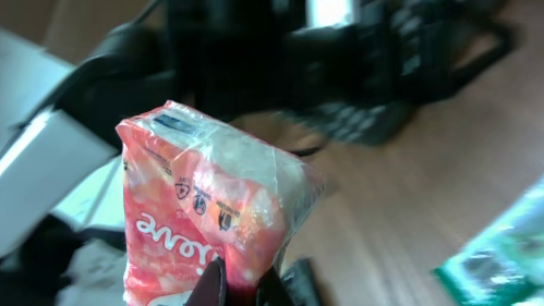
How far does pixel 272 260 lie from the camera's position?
0.277ft

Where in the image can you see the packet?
[196, 220]

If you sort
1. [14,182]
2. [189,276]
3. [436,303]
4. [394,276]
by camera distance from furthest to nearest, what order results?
[394,276]
[436,303]
[14,182]
[189,276]

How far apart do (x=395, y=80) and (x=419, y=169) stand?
0.318 m

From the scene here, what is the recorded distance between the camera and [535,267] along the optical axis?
30.9cm

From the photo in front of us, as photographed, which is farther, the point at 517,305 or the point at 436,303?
the point at 436,303

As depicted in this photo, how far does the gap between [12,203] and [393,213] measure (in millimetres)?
454

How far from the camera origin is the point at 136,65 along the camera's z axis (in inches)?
8.51

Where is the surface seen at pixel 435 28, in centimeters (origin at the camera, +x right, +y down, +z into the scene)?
(9.3, -7.1, 20.9)

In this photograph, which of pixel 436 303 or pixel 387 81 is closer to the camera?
pixel 387 81

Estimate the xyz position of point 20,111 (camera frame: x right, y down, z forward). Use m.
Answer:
(-1.759, -0.289, 2.307)

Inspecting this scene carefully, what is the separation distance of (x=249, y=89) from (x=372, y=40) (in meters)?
0.082

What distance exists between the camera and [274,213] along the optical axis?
0.082 m

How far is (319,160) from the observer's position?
2.388 feet

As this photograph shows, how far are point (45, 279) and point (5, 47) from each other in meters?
2.488

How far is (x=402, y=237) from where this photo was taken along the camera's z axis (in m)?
0.483

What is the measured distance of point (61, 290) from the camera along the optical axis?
1.090ft

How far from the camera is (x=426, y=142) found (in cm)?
51.8
